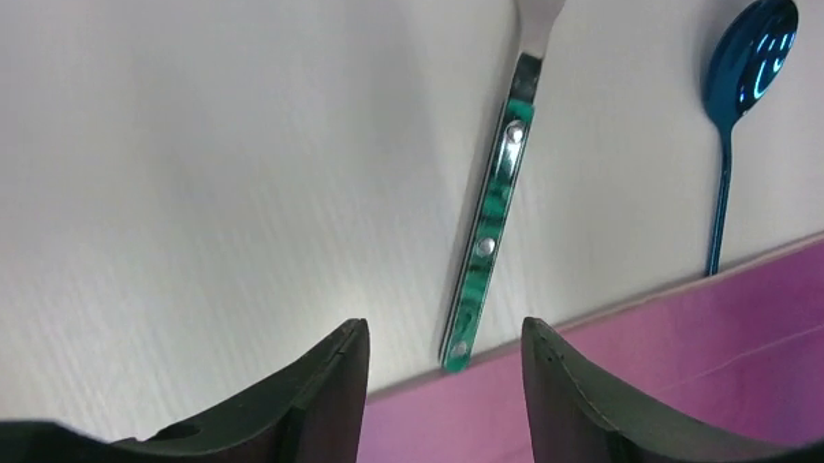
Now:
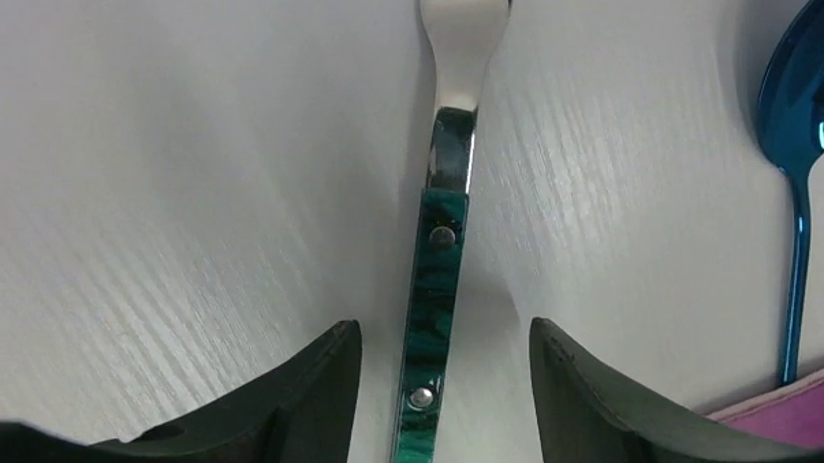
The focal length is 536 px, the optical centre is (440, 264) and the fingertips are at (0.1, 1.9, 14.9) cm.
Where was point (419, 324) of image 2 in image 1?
[492, 191]
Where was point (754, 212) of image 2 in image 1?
[698, 151]
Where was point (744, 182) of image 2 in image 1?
[691, 132]
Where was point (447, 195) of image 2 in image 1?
[521, 105]
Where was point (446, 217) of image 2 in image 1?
[519, 119]
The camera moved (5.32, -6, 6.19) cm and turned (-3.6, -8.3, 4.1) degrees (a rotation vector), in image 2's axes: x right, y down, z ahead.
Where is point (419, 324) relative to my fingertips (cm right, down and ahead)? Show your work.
Same point in image 1: (492, 191)
Lens distortion: small
With the camera's turn undone = (492, 191) rotated by (3.6, 8.3, -4.1) degrees = (566, 148)
Disparity in y = 148 − 324 = -176 px
Pixels from centre = 148 − 264 = -116 px
Depth = (focal length × move down − pixels from centre × move ahead) / disparity = (536 × (-6) − (-116) × 6.19) / (-176) = (-3216 − (-718.04)) / (-176) = -2497.96 / (-176) = 14.2 cm
Right of the camera = (x − centre x) × depth / focal length = (419 − 440) × 14.2 / 536 = -0.6 cm
Down from the camera = (y − centre y) × depth / focal length = (324 − 264) × 14.2 / 536 = 1.6 cm
Offset = (right, down, depth) − fingertips = (-0.6, 1.6, 14.2) − (0.1, 1.9, 14.9) = (-0.7, -0.3, -0.7) cm
Between the fingers? yes
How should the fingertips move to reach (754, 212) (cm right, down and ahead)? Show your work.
Same point in image 1: (698, 151)
Lens distortion: small
With the camera's turn undone = (698, 151) rotated by (3.6, 8.3, -4.1) degrees = (796, 81)
Disparity in y = 81 − 212 = -131 px
Pixels from centre = 81 − 264 = -183 px
Depth = (focal length × move down − pixels from centre × move ahead) / disparity = (536 × (-6) − (-183) × 6.19) / (-131) = (-3216 − (-1132.77)) / (-131) = -2083.23 / (-131) = 15.9 cm
Right of the camera = (x − centre x) × depth / focal length = (754 − 440) × 15.9 / 536 = 9.3 cm
Down from the camera = (y − centre y) × depth / focal length = (212 − 264) × 15.9 / 536 = -1.5 cm
Offset = (right, down, depth) − fingertips = (9.3, -1.5, 15.9) − (0.1, 1.9, 14.9) = (9.2, -3.4, 1.0) cm
Between the fingers? no
